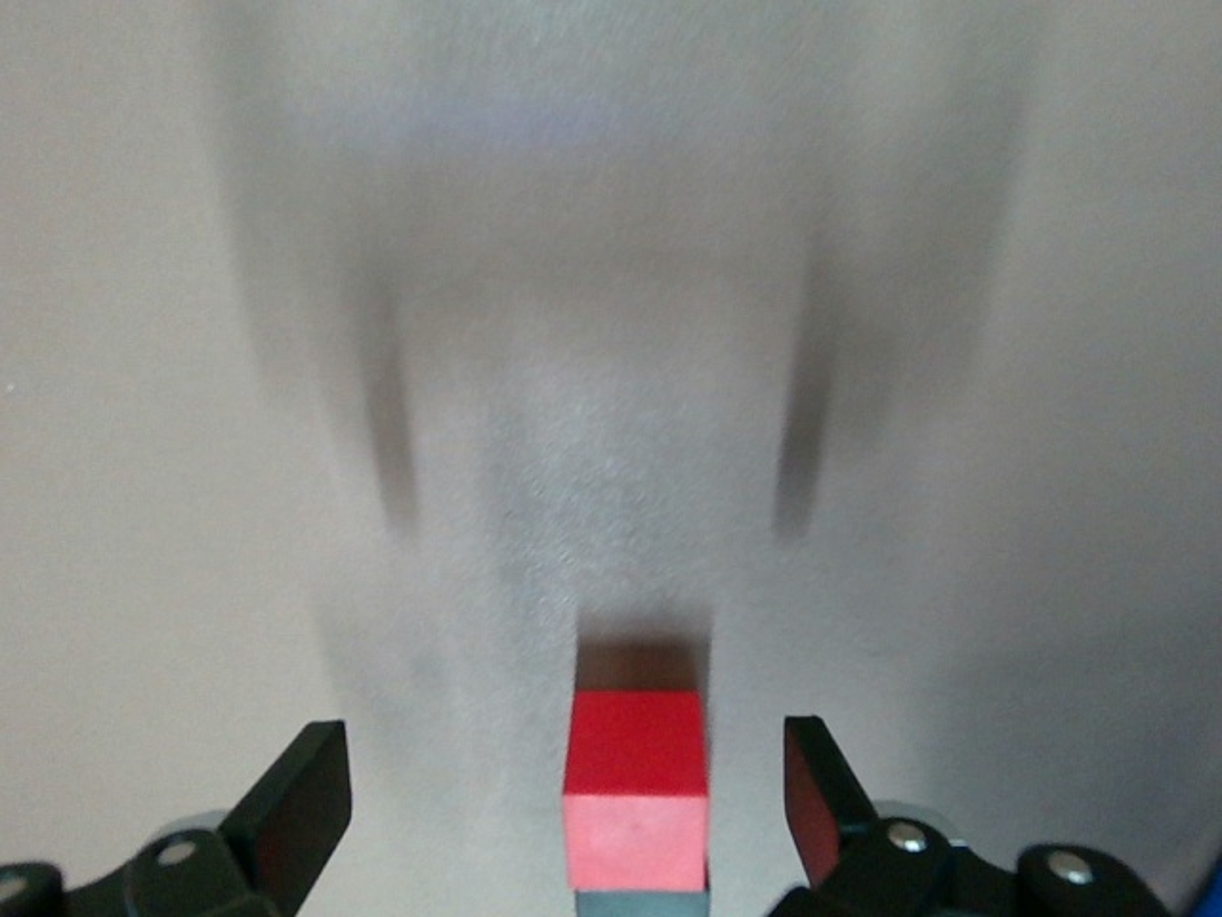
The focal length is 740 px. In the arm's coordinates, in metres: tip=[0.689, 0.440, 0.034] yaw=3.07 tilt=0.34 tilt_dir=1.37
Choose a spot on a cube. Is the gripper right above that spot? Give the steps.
Cube: pixel (634, 768)
Spot straight below the gripper: (578, 629)
Offset right in the picture ≈ 0.016 m
Offset up in the picture ≈ -0.021 m
Picture right, in the arm's axes = (cos(yaw), sin(yaw)) = (cos(3.07), sin(3.07)) = (-0.997, 0.072)
Picture up, in the arm's axes = (-sin(yaw), cos(yaw)) = (-0.072, -0.997)
Move = offset right × picture right + offset up × picture up = 0.016 × (-0.997, 0.072) + (-0.021) × (-0.072, -0.997) = (-0.014, 0.022) m
Target = tip + move = (0.689, 0.440) + (-0.014, 0.022) = (0.675, 0.462) m
Distance to move = √((-0.014)² + 0.022²) = 0.026 m
Lined up (within 0.02 m)? 0.026 ≥ 0.02, so no
